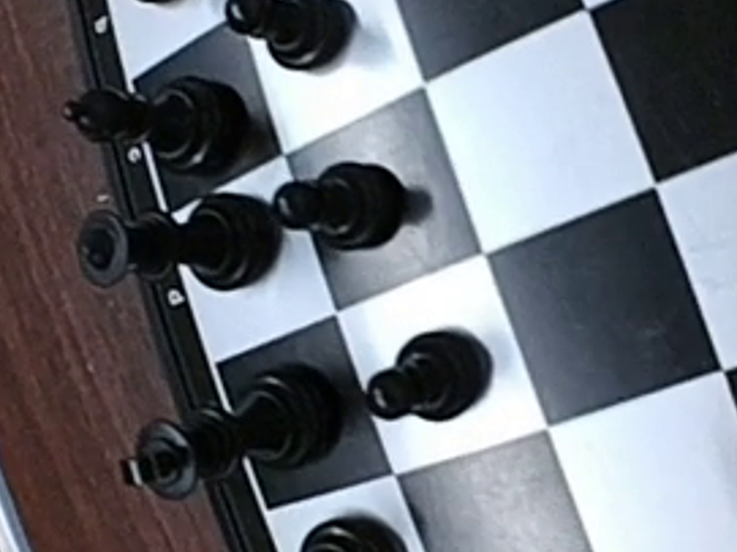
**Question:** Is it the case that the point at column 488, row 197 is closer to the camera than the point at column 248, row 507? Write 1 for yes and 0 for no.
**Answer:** 1

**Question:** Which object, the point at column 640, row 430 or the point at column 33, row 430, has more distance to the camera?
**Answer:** The point at column 33, row 430 sits farther back.

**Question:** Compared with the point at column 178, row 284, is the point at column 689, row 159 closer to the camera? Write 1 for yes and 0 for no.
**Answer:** 1

